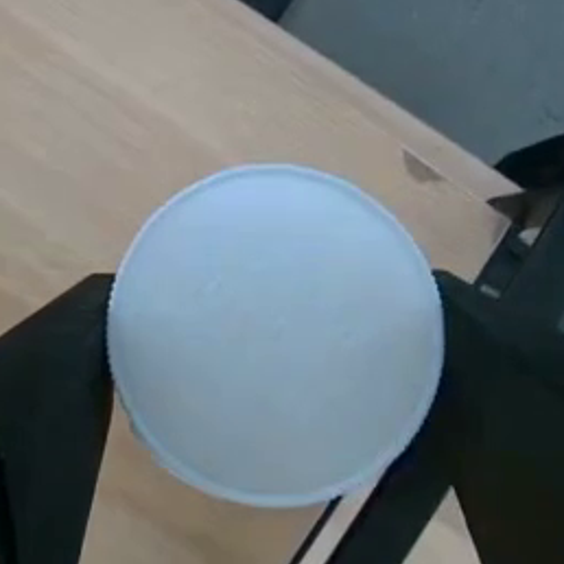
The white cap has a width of 1.7 in.
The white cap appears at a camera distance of 3.5 in.
